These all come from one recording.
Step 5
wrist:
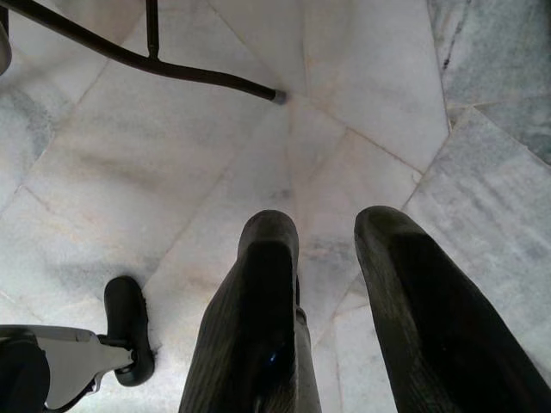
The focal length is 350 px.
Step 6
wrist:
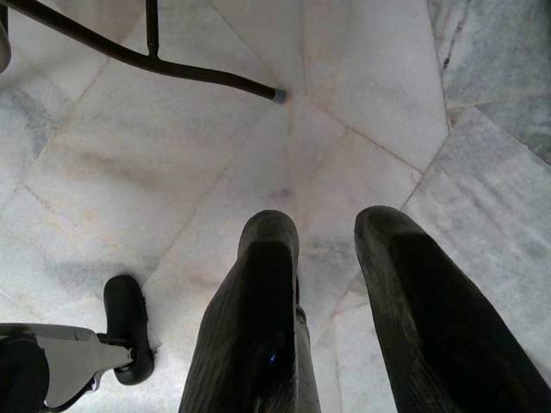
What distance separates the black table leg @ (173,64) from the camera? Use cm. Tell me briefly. It's roughly 54.4 cm from the lens.
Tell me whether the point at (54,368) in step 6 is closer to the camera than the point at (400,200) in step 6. yep
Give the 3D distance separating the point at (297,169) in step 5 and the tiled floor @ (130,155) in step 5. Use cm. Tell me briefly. Just about 31.8 cm.
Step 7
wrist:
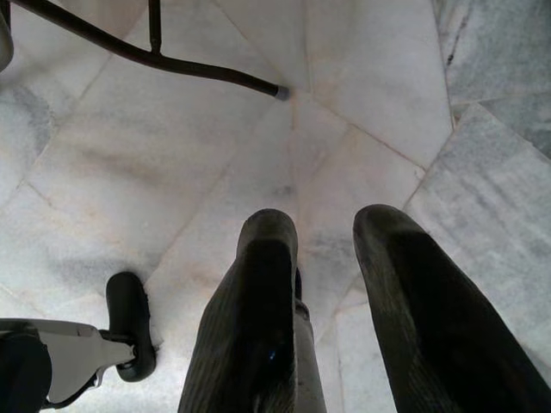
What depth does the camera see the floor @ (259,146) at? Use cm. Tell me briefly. 65.3 cm from the camera.
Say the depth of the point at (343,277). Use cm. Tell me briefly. It's 63.5 cm away.
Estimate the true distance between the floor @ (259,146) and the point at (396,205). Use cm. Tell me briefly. Around 27.5 cm.
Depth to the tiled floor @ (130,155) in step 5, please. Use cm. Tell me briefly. Around 66.2 cm.
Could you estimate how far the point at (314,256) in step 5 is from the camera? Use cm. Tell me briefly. 64.0 cm, roughly.
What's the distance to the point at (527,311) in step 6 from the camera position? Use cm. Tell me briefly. The point at (527,311) in step 6 sits about 63.8 cm away.
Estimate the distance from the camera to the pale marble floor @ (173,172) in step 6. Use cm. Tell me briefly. Estimated at 65.7 cm.
